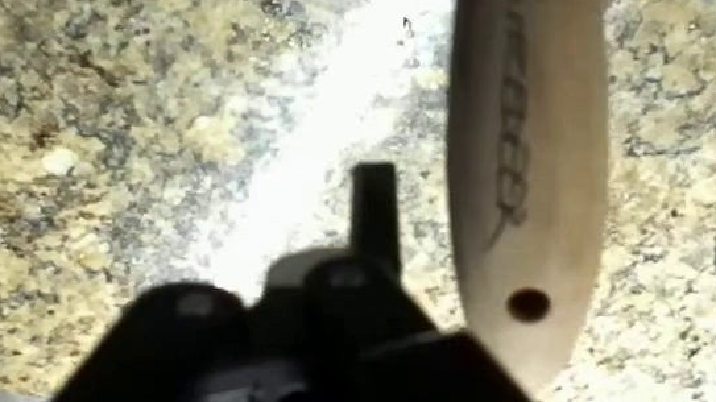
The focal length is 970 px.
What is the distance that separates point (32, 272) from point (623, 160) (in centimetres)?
27.6

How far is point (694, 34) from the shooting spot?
37.7cm

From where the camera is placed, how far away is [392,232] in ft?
0.453

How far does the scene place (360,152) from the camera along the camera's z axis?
0.415 metres

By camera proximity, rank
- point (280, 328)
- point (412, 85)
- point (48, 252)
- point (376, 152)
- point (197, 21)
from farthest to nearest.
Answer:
point (48, 252) → point (376, 152) → point (412, 85) → point (197, 21) → point (280, 328)

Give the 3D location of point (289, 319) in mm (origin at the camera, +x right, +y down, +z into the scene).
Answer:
(-9, 15, 124)

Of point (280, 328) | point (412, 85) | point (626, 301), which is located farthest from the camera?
point (626, 301)

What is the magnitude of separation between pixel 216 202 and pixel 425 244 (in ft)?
0.333

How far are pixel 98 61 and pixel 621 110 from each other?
0.704 feet

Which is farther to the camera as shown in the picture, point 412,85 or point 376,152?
point 376,152

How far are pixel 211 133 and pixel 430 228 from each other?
0.380 feet

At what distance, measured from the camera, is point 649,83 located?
0.395m

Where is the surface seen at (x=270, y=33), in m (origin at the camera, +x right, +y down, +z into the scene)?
(-0.033, -0.064, 0.364)

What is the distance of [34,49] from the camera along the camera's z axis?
1.194 feet

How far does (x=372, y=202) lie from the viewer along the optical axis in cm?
14.8

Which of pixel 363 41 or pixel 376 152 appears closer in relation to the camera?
pixel 363 41

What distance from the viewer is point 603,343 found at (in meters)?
0.534

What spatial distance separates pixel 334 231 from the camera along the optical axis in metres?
0.452

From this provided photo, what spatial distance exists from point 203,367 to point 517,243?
46 mm

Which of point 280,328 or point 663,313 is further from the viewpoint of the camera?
point 663,313

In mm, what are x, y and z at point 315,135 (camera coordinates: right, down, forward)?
(-18, -28, 405)

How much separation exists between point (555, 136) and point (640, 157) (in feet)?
1.038

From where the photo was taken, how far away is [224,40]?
1.201ft
